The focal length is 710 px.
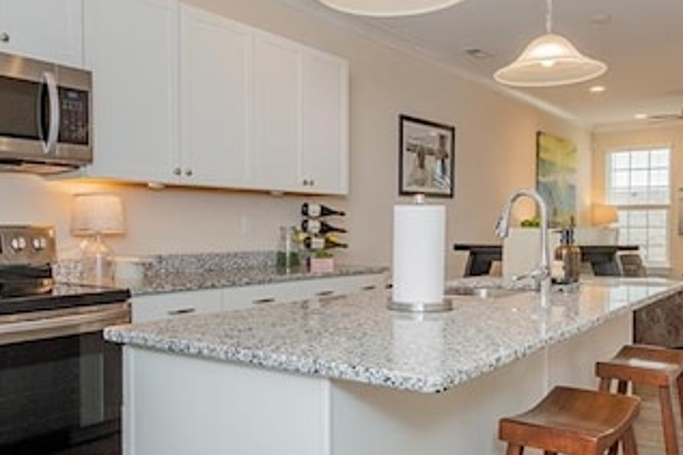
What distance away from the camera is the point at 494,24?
17.2 ft

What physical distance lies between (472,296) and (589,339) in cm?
65

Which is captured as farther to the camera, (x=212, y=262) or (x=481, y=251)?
(x=481, y=251)

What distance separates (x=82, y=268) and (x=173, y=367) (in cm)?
189

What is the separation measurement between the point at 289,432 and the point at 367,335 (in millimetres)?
313

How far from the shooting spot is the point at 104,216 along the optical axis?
3.23 metres

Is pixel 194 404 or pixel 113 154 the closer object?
pixel 194 404

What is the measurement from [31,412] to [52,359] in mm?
205

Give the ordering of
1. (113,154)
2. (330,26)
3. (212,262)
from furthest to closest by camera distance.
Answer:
1. (330,26)
2. (212,262)
3. (113,154)

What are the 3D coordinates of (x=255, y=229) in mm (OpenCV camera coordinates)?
(-543, 19, 4394)

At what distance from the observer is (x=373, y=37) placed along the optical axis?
17.6ft

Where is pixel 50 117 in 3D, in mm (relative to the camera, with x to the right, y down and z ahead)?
(-1172, -438, 2832)

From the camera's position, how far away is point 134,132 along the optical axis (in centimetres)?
328

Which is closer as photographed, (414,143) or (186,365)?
(186,365)

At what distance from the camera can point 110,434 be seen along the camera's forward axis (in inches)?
110

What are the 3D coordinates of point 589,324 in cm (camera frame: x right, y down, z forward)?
(66, 26, 189)

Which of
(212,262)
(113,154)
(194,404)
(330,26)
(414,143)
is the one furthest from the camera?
(414,143)

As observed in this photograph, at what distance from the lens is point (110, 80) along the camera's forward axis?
318 cm

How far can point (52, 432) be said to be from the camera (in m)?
2.55

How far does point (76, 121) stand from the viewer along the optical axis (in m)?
2.94

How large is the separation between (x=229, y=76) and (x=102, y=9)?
794 mm

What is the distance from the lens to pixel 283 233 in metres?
4.59

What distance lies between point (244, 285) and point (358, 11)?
5.28 feet
